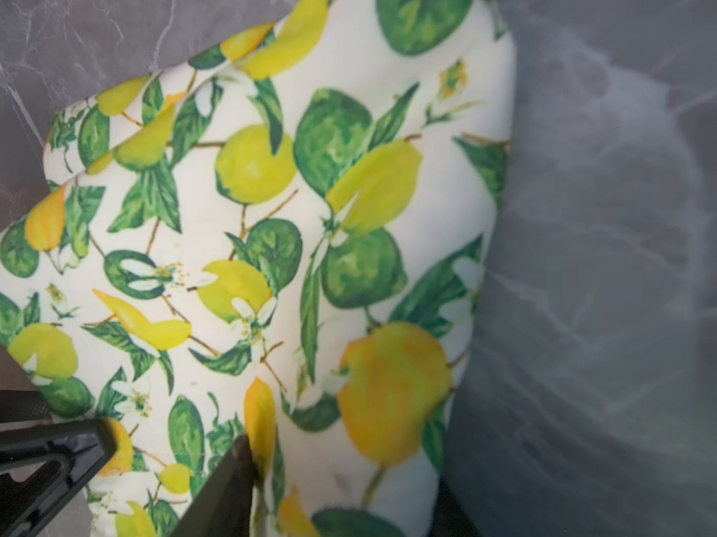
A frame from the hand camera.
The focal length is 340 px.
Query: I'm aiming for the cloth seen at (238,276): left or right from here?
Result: I'd say left.
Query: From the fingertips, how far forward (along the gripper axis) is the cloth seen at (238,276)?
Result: The cloth seen at (238,276): 31 millimeters.
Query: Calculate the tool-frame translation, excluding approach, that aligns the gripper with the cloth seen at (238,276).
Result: Move the gripper 25 millimeters to the left and 35 millimeters up.
